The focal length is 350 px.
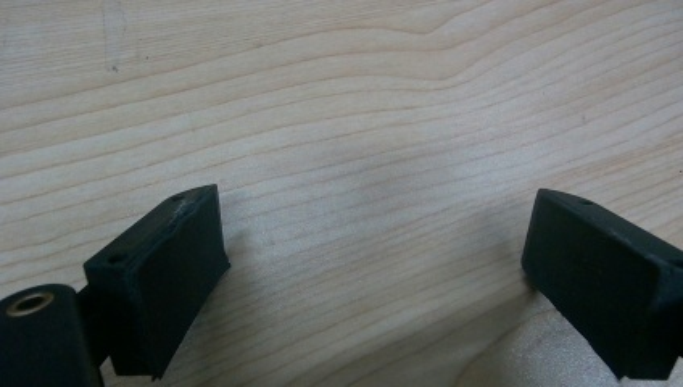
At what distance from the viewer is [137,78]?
13.0 centimetres

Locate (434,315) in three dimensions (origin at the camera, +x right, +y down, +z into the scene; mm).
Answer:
(25, 33, 94)

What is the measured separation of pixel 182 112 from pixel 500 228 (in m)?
0.112

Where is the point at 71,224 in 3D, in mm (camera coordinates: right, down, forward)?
(-81, 9, 104)

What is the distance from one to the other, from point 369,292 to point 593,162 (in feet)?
0.283

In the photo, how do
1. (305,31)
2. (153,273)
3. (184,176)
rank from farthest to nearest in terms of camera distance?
(305,31) > (184,176) > (153,273)

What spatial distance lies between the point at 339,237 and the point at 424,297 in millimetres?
29

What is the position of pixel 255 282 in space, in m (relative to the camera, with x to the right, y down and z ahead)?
(-0.024, 0.025, 0.097)

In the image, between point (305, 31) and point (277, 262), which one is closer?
point (277, 262)

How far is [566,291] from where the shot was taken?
0.074 m

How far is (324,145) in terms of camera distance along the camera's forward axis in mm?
117

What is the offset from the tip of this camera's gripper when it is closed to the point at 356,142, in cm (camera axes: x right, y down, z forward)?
(-0.5, -2.5, 0.4)

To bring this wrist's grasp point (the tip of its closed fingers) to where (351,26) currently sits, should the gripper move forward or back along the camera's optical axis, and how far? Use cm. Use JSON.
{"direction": "forward", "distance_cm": 2.8}

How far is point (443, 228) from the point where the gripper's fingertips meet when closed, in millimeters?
23

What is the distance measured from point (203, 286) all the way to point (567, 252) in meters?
0.079

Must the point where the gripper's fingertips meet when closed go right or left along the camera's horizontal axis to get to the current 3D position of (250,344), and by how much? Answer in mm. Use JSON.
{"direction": "left", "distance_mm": 33}

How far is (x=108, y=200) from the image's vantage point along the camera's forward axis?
0.354 feet

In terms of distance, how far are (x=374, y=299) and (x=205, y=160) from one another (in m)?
0.069

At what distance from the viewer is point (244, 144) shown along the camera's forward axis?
4.61 inches

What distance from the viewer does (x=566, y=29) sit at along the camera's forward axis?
142mm

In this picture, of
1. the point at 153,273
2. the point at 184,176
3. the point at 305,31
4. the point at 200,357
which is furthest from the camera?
the point at 305,31

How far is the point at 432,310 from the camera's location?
94 mm

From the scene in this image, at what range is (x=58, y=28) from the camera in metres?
0.141

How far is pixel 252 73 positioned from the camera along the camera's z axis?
0.429ft

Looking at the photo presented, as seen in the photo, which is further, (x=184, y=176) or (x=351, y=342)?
(x=184, y=176)

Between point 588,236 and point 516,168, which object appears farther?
point 516,168

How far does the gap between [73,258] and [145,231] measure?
0.178 ft
